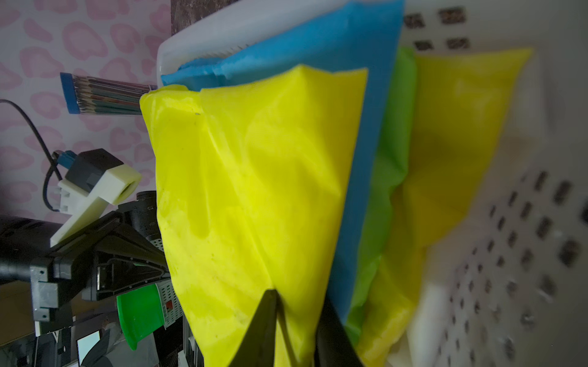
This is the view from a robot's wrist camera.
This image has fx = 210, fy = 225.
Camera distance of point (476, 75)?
6.4 cm.
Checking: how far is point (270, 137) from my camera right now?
6.9 cm.
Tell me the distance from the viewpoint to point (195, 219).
12.0 cm.
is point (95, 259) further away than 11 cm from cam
Yes.
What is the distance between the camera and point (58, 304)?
18.1 cm.
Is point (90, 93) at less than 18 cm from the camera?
No.
